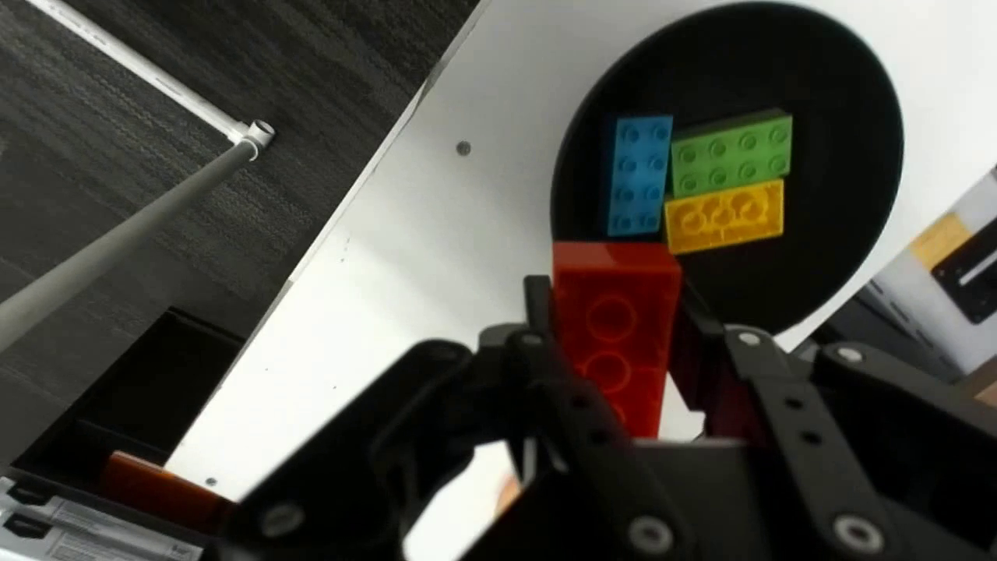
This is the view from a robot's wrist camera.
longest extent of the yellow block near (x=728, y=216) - 6.3 cm
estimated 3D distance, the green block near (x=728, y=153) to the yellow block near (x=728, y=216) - 3.3 cm
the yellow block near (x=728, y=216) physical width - 3.0 cm
